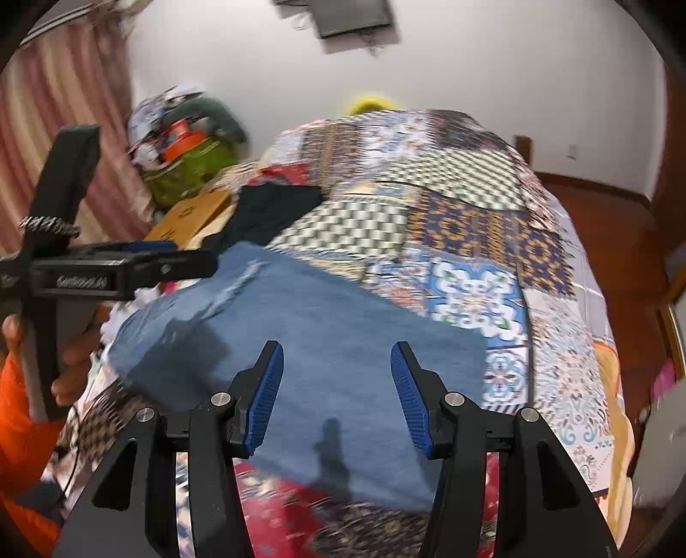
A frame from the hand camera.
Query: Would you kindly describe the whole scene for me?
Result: A blue denim-like garment lies on a bed with a patchwork-patterned cover, with a black cloth and a pile of other items behind it. Two black gripper fingers with blue pads reach in from the bottom, and another black device is held by someone in an orange sleeve at the left. A striped curtain, a pale wall and a reddish-brown floor are visible in the background.
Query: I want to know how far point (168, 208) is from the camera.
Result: 161 cm
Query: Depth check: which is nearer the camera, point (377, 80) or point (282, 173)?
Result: Point (282, 173)
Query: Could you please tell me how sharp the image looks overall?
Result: Somewhat soft, with smudged detail.
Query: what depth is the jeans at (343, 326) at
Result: 24 cm
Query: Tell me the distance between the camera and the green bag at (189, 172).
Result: 134 cm
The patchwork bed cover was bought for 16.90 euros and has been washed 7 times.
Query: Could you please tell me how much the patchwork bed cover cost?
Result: The patchwork bed cover cost 16.90 euros.
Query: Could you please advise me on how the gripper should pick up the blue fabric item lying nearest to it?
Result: Pinch a single edge of the blue fabric gently between the fingers and lift slowly so that it doesn't drag the bedding along.
